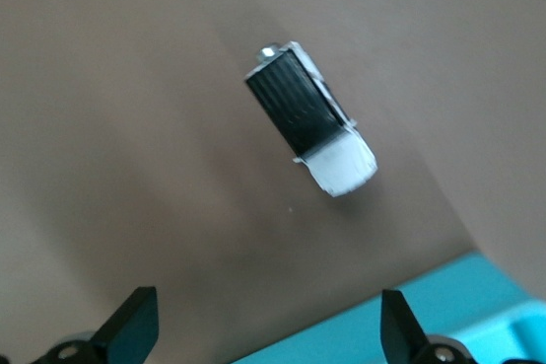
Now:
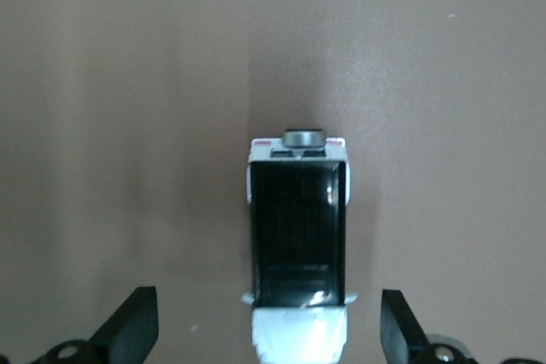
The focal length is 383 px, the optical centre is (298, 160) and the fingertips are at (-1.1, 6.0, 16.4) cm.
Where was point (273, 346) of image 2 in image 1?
[330, 181]
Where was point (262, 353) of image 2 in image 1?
[328, 189]
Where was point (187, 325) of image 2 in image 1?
[286, 207]
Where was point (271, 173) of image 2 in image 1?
[257, 79]
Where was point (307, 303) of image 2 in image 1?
[328, 139]
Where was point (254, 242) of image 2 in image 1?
[275, 123]
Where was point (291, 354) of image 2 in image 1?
[344, 179]
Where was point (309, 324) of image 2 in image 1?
[341, 153]
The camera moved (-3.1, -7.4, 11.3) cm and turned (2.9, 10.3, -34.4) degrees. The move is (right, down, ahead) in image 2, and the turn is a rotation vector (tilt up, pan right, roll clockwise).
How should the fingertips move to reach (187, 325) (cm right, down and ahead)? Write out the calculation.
Match in image 1: (286, 207)
Lens distortion: small
With the camera's turn undone = (286, 207) rotated by (-2.9, -10.3, 34.4) degrees = (188, 191)
Disparity in y = 191 - 325 = -134 px
Pixels from centre = 191 - 160 = 31 px
Depth = (focal length * move down - pixels from centre * move ahead) / disparity = (383 * (-7.4) - 31 * 11.3) / (-134) = (-2834.2 - 350.3) / (-134) = -3184.5 / (-134) = 23.8 cm
Right of the camera = (x - centre x) * depth / focal length = (187 - 298) * 23.8 / 383 = -6.9 cm
Down from the camera = (y - centre y) * depth / focal length = (325 - 160) * 23.8 / 383 = 10.3 cm
Offset = (right, down, depth) - fingertips = (-6.9, 10.3, 23.8) - (-1.1, 6.0, 16.4) = (-5.8, 4.3, 7.4) cm
Between the fingers? no
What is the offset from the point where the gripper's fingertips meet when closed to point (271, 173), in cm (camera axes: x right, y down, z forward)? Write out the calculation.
Match in image 1: (257, 79)
Lens distortion: small
With the camera's turn undone = (257, 79) rotated by (-2.9, -10.3, 34.4) degrees = (239, 67)
Disparity in y = 67 - 173 = -106 px
Pixels from centre = 67 - 160 = -93 px
Depth = (focal length * move down - pixels from centre * move ahead) / disparity = (383 * (-7.4) - (-93) * 11.3) / (-106) = (-2834.2 - (-1050.9)) / (-106) = -1783.3 / (-106) = 16.8 cm
Right of the camera = (x - centre x) * depth / focal length = (271 - 298) * 16.8 / 383 = -1.2 cm
Down from the camera = (y - centre y) * depth / focal length = (173 - 160) * 16.8 / 383 = 0.6 cm
Offset = (right, down, depth) - fingertips = (-1.2, 0.6, 16.8) - (-1.1, 6.0, 16.4) = (-0.1, -5.4, 0.4) cm
Between the fingers? no
